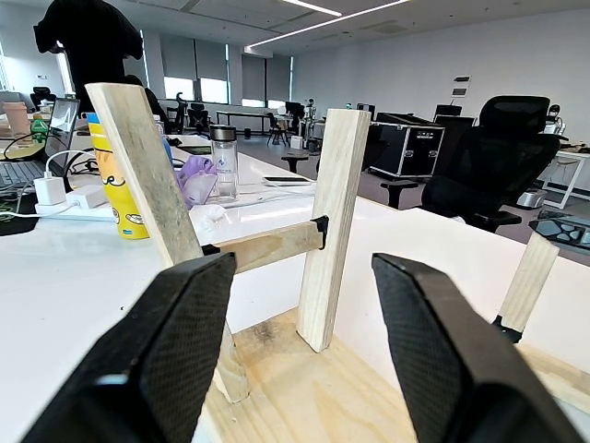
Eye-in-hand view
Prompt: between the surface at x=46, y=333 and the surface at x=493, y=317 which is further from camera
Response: The surface at x=493, y=317 lies farther out.

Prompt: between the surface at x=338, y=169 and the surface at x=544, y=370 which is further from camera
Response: The surface at x=544, y=370 lies farther out.

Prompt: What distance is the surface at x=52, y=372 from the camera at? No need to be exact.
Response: About 25 cm from the camera.

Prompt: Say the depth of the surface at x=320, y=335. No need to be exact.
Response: I'd estimate 26 cm.

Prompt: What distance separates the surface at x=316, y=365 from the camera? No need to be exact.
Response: 25 cm from the camera.

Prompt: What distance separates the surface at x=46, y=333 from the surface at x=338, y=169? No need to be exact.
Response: Estimated: 35 cm.

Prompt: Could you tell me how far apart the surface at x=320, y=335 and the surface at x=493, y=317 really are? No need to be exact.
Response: Roughly 26 cm in a straight line.

